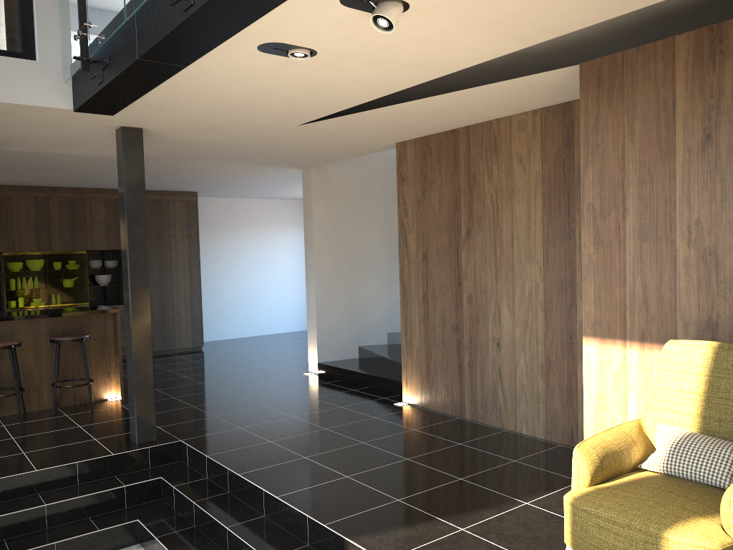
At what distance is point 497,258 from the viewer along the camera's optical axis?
5.51 m

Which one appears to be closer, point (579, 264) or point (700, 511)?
point (700, 511)

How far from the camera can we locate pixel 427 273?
20.5 feet

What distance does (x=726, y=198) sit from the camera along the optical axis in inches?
127

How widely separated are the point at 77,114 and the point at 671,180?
4.15m

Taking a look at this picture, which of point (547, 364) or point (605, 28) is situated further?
point (547, 364)

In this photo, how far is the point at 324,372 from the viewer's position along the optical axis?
8200 millimetres

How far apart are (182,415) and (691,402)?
4.81 m

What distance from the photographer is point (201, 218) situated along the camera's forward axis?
1176cm

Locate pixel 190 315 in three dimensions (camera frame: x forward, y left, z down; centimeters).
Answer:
(1076, 298, 54)

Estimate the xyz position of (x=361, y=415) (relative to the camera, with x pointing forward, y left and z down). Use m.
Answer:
(6.17, 0.05, 1.28)

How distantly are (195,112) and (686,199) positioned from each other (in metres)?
3.46

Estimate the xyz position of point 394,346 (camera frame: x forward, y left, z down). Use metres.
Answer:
(8.12, -0.36, 0.81)

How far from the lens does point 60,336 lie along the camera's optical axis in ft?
21.9

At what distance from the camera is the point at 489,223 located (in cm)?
556

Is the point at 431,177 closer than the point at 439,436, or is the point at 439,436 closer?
the point at 439,436

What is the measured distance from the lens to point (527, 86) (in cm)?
438

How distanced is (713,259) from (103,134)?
4883 millimetres

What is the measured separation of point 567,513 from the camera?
2798 mm

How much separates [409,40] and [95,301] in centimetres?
880

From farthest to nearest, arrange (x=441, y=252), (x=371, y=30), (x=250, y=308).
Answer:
(x=250, y=308)
(x=441, y=252)
(x=371, y=30)

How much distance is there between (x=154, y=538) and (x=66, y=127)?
11.0 feet

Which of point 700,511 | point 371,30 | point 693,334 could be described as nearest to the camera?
point 700,511
